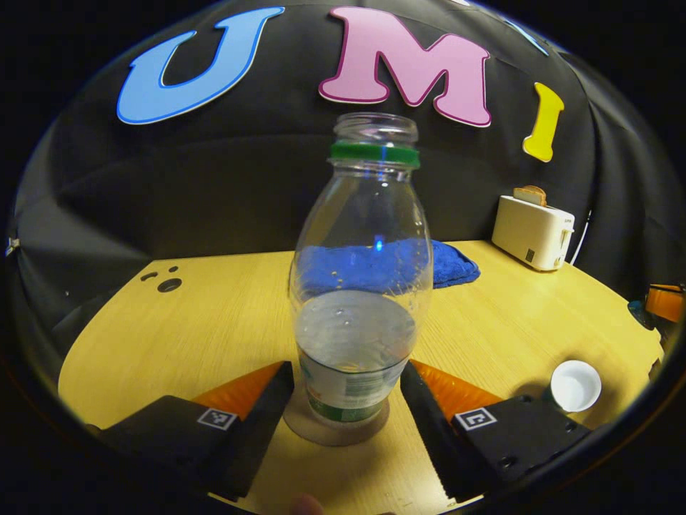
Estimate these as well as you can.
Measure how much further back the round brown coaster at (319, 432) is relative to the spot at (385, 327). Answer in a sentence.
The depth gap between the spot at (385, 327) and the farther round brown coaster at (319, 432) is 5.2cm.

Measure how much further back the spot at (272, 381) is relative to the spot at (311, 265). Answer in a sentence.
The depth gap between the spot at (311, 265) and the farther spot at (272, 381) is 2.9cm.

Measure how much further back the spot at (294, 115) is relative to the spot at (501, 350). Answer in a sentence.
The depth gap between the spot at (501, 350) and the farther spot at (294, 115) is 8.9cm.

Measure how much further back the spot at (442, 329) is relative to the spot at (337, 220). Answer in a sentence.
The depth gap between the spot at (337, 220) and the farther spot at (442, 329) is 18.1cm.

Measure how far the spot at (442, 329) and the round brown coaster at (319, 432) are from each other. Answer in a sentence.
A string stretched from the spot at (442, 329) to the round brown coaster at (319, 432) would measure 20.2cm.

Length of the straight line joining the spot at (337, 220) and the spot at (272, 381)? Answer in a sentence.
The 3D distance between the spot at (337, 220) and the spot at (272, 381) comes to 11.1cm.

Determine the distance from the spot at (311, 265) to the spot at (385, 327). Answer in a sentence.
Measured in 3D, the distance from the spot at (311, 265) to the spot at (385, 327) is 3.9cm.

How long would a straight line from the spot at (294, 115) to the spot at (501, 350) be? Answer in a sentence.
The distance of the spot at (294, 115) from the spot at (501, 350) is about 48.7cm.

